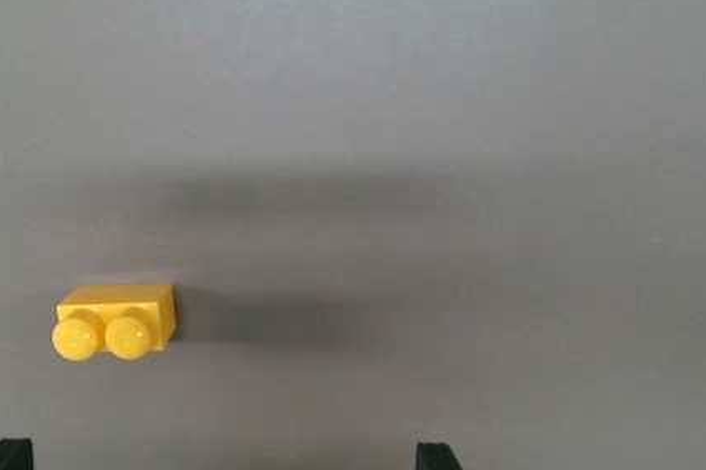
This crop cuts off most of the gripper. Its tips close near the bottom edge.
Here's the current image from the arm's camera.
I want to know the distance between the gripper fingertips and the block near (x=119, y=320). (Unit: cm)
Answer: 21.6 cm
